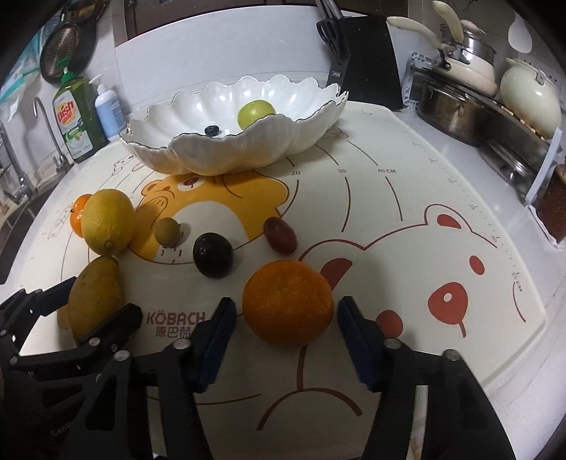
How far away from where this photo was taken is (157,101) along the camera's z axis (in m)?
0.386

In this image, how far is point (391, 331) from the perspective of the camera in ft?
0.376

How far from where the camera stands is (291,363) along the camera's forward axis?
107 millimetres

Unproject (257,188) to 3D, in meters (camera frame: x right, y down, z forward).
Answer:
(-0.027, -0.052, 0.201)

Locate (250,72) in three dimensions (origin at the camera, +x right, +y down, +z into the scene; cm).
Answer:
(-8.3, -39.8, 38.8)

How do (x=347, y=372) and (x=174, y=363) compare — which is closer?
(x=174, y=363)

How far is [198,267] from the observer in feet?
0.437

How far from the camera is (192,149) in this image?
0.143m

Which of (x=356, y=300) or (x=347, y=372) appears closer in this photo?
(x=347, y=372)

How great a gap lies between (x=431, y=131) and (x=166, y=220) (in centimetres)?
49.1

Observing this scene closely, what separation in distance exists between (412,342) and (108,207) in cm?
23.4

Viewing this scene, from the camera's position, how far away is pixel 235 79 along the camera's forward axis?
1.294 feet

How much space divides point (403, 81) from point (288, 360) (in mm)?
612

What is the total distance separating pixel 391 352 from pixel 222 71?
22.28 inches

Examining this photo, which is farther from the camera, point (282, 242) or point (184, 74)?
point (184, 74)

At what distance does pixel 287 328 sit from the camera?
9.3cm

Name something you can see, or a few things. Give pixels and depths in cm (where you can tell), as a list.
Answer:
- jar (552, 209)
- green fruit (255, 112): 23.0 cm
- cartoon bear mat (407, 219): 17.3 cm
- blueberry (211, 131)
- knife block (364, 60)
- white scalloped bowl (248, 156): 16.8 cm

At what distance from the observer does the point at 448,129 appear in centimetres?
32.8
